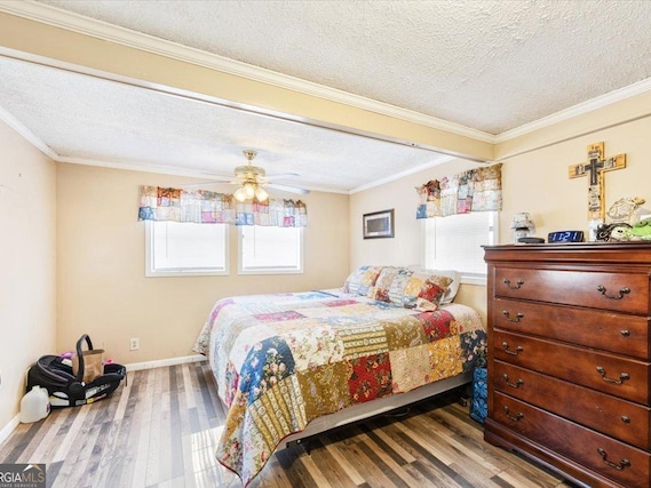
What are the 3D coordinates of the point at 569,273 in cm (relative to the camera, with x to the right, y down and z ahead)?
(143, 17, 171)

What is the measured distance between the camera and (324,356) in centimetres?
201

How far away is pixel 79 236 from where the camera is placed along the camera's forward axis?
3.43 meters

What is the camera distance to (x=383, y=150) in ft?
9.89

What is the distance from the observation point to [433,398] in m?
2.62

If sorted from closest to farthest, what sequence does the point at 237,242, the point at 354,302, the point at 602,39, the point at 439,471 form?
1. the point at 602,39
2. the point at 439,471
3. the point at 354,302
4. the point at 237,242

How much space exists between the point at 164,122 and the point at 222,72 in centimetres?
106

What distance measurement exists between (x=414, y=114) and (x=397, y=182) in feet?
5.55

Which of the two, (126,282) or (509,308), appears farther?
(126,282)

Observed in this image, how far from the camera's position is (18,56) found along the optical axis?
1.37 meters

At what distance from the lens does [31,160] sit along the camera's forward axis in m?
2.82

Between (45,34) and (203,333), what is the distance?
2808 mm

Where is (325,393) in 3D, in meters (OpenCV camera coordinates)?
(0.01, 0.97, 1.96)

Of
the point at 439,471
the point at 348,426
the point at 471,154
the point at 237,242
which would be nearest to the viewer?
the point at 439,471

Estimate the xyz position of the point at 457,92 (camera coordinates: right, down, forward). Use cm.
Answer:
(88, -101, 197)

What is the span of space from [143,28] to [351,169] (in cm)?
255

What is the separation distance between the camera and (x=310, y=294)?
12.3ft

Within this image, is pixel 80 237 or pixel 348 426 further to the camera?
pixel 80 237

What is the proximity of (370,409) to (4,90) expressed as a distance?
3286 millimetres

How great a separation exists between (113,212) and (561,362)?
4.35 m

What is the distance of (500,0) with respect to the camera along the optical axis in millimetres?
1221

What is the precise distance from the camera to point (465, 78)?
1800 mm

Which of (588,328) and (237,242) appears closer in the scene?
(588,328)
